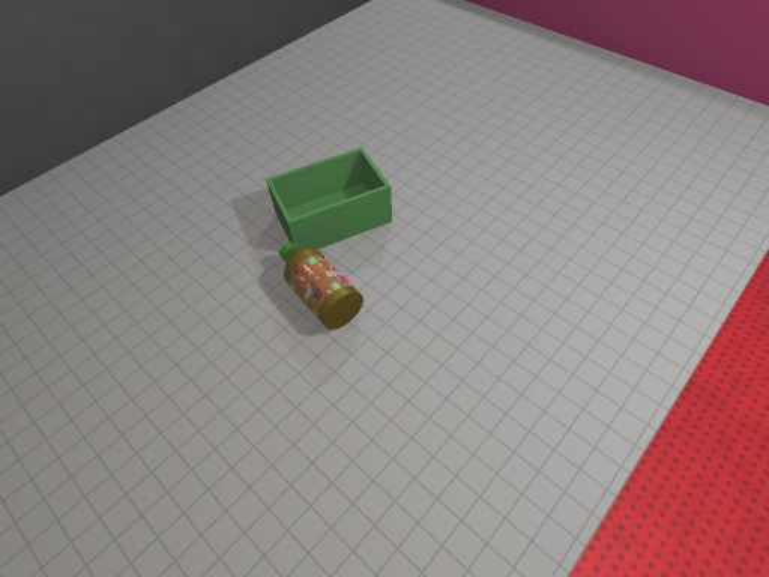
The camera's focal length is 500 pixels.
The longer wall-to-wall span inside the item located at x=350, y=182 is 16 centimeters.
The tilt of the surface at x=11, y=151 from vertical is 0°.
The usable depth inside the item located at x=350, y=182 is 7 centimeters.
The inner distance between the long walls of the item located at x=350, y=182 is 10 centimeters.
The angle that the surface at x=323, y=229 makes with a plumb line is 0°.
